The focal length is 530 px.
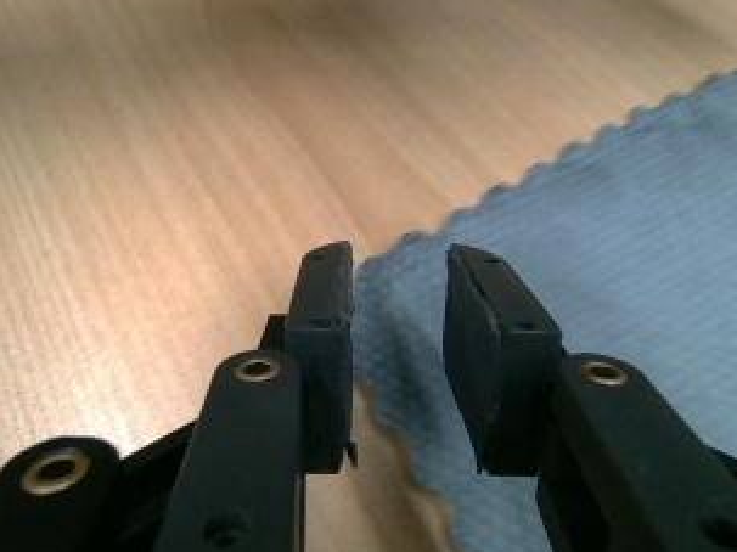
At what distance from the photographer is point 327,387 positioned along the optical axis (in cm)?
7.3

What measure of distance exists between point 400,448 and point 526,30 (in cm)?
14.0

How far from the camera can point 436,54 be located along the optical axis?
0.538ft

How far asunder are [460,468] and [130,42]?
0.155 m

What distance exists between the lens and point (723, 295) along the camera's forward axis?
0.414ft

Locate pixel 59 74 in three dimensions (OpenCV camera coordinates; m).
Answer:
(-0.092, -0.060, 0.154)

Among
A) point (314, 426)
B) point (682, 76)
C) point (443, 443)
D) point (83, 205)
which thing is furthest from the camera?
point (682, 76)

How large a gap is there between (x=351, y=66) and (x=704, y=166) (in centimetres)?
10.4

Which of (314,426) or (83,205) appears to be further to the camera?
(83,205)

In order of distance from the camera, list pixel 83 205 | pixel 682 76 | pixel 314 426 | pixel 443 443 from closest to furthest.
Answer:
pixel 314 426 → pixel 443 443 → pixel 83 205 → pixel 682 76

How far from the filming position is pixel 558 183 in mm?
141

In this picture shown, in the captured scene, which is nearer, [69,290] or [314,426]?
[314,426]

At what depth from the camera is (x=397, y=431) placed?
4.23 inches

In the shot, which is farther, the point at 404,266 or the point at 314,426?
the point at 404,266

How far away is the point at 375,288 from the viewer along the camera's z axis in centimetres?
11.8

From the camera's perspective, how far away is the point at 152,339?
0.377ft

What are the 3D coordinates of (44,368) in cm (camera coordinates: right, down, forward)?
(-6.9, 2.0, 11.1)

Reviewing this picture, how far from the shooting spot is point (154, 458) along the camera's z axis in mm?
62

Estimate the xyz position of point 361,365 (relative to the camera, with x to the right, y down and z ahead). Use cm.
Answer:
(-0.2, 1.9, 11.1)

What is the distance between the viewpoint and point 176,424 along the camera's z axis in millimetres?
106

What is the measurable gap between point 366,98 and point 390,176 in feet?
0.097

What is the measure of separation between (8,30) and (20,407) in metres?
0.126

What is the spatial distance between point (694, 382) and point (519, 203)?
5.7cm
